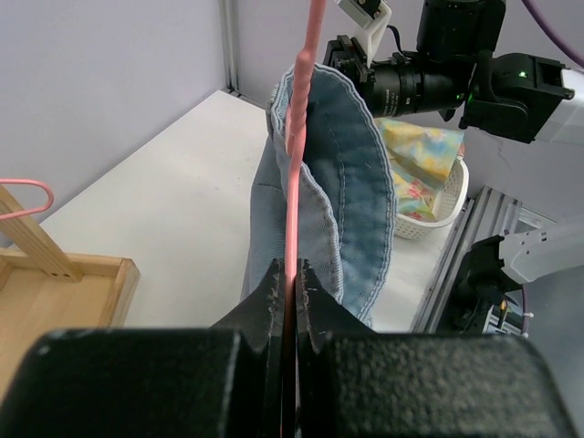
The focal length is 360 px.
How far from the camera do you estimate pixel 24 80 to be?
1.828 feet

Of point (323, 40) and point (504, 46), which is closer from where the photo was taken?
point (504, 46)

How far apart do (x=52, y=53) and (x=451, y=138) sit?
29.61 inches

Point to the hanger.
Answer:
[294,210]

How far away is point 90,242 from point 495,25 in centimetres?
70.8

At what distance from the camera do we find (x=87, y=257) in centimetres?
59.9

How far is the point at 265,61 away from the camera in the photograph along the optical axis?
943 millimetres

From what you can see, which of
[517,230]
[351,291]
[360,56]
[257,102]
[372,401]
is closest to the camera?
[372,401]

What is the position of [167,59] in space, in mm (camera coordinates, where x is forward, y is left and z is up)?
(793, 286, 363)

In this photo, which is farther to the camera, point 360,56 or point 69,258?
point 69,258

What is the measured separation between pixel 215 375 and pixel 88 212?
79.6 cm

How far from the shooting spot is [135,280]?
24.70 inches

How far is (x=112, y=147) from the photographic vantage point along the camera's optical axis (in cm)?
76.9

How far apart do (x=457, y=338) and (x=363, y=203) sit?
0.635 feet

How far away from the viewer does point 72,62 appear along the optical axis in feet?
2.002

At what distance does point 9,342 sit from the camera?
1.810 ft

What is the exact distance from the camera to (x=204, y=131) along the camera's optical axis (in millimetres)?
883

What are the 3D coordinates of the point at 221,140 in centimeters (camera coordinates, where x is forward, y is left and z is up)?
(87.0, 18.1, 19.7)
